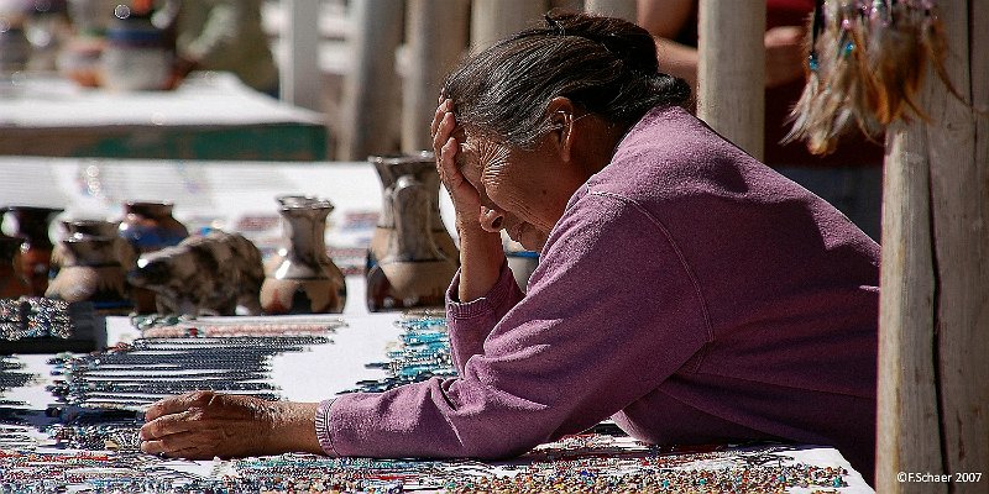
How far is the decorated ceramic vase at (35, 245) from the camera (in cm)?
834.4
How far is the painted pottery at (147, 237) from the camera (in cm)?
846.9
